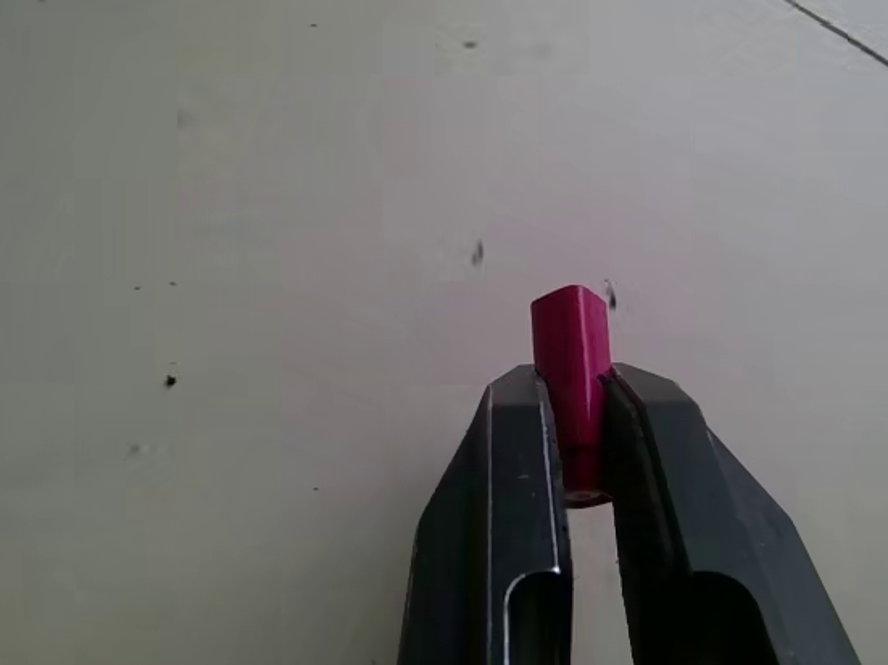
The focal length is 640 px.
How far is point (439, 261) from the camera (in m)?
0.139
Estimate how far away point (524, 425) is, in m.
0.074
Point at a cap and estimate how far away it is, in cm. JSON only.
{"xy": [576, 369], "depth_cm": 9.2}
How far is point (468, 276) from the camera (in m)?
0.138
